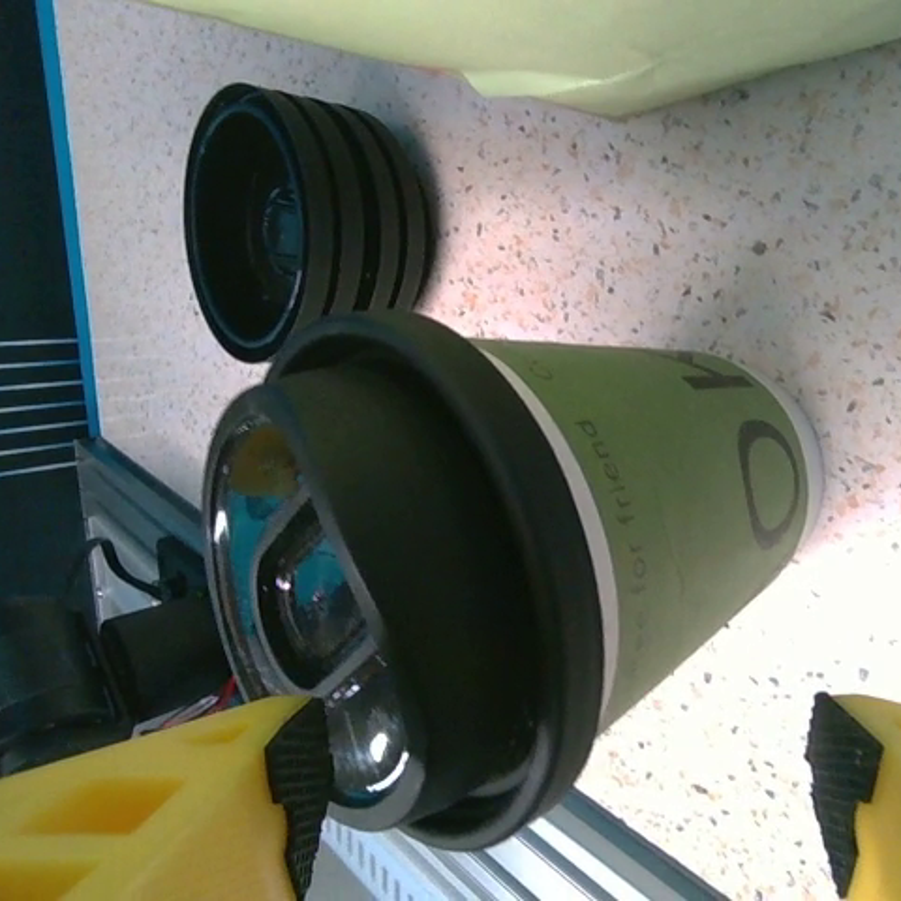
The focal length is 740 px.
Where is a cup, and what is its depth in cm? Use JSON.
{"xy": [573, 545], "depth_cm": 9.9}
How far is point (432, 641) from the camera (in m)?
0.089
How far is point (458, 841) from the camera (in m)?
0.107
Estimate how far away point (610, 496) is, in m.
0.109
